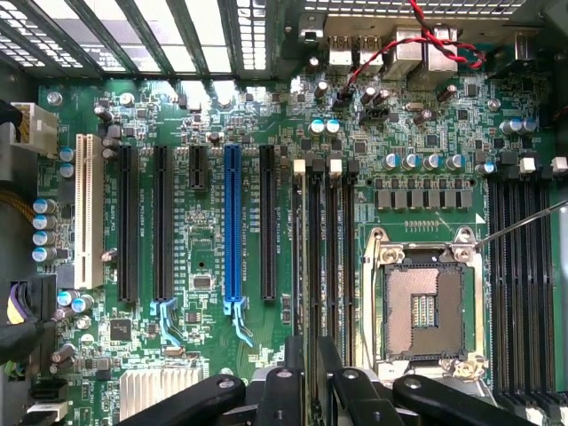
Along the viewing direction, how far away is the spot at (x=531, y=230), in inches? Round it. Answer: Roughly 9 inches from the viewpoint.
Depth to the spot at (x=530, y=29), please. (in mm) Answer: Maybe 195 millimetres.
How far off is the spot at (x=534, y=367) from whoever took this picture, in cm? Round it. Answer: 22 centimetres.
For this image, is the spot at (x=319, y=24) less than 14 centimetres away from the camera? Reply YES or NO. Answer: NO.
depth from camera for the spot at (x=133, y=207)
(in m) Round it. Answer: Maybe 0.21 metres.
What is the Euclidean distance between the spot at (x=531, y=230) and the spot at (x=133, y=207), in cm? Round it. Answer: Roughly 25 centimetres.
